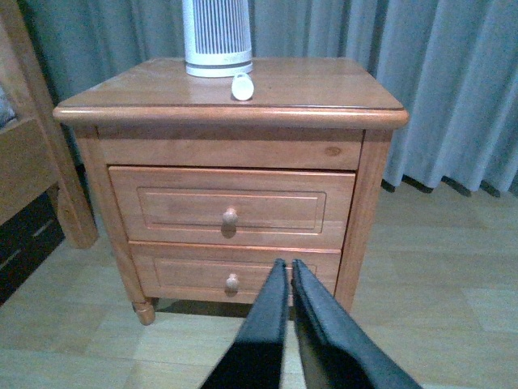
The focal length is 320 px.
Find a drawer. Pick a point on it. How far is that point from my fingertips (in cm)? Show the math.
Where the fingertips would meet: pixel (284, 270), depth ≈ 10.0 cm
Drawer: pixel (167, 204), depth ≈ 54.5 cm
Forward = object depth − fingertip depth = 54.5 − 10.0 = 44.5 cm
Right of the fingertips ≈ -16.2 cm
Down from the fingertips ≈ -1.2 cm
Total distance = √(forward² + right² + down²) = √(44.5² + (-16.2)² + (-1.2)²) = 47.4 cm
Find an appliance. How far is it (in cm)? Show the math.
Location: (216, 24)
Edge pixels: (185, 39), (250, 36)
Span in the image = √((250 − 185)² + (39 − 36)²) = 65 px
Physical span ≈ 12.3 cm
Depth = focal length × physical span ÷ span in the image = 320 × 12.3 ÷ 65 = 60.6 cm
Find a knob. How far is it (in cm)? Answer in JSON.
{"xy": [229, 216], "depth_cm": 53.6}
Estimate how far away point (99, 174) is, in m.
0.52
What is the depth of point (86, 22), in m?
1.00
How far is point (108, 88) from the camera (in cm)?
52.9
